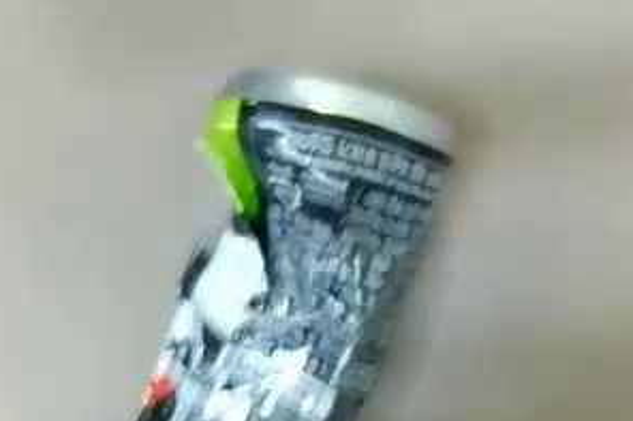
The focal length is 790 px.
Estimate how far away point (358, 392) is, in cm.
15.5
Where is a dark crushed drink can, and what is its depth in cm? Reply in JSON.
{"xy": [334, 167], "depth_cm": 13.8}
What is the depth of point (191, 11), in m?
0.194
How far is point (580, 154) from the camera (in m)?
0.163
